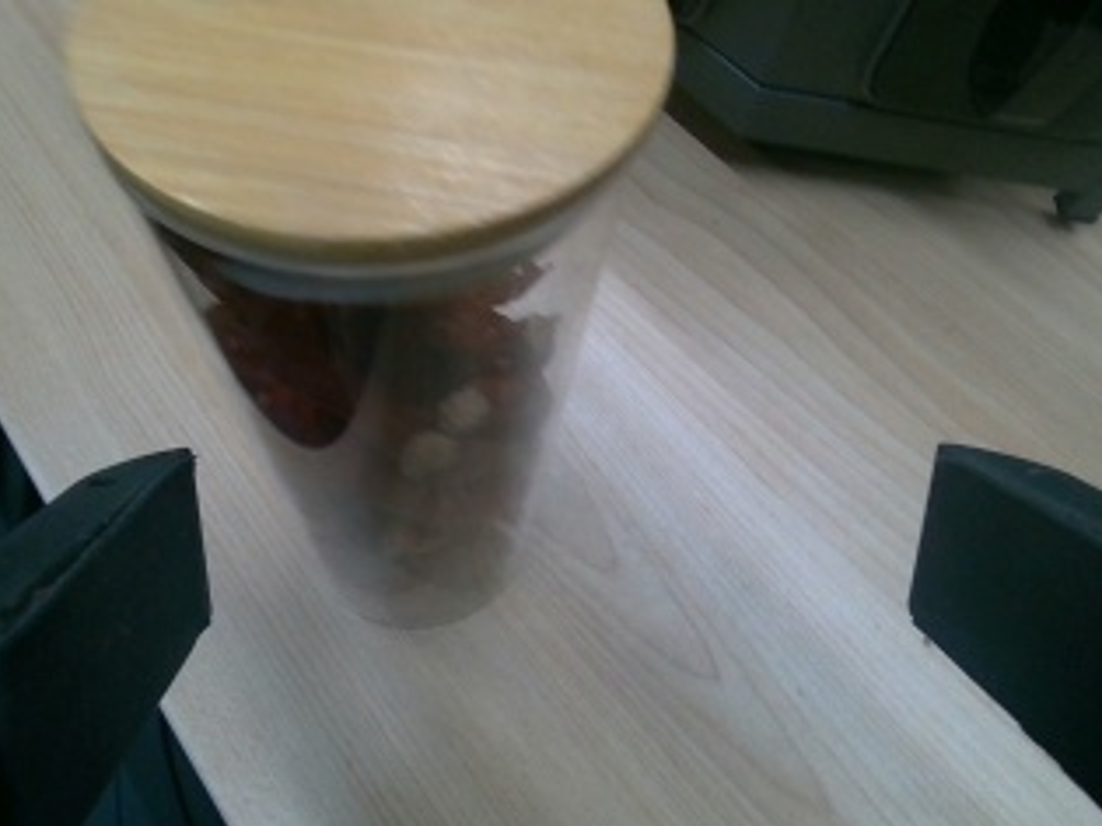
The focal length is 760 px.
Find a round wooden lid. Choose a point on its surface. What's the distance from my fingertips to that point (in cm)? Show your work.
Where the fingertips would meet: pixel (545, 464), depth ≈ 11.2 cm
Round wooden lid: pixel (341, 131), depth ≈ 7.5 cm
Forward = object depth − fingertip depth = 7.5 − 11.2 = -3.7 cm
Right of the fingertips ≈ -2.3 cm
Down from the fingertips ≈ -3.5 cm
Distance = √(forward² + right² + down²) = √((-3.7)² + (-2.3)² + (-3.5)²) = 5.6 cm
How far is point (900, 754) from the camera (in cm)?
19.7
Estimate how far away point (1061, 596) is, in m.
0.069
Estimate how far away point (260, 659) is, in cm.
20.0
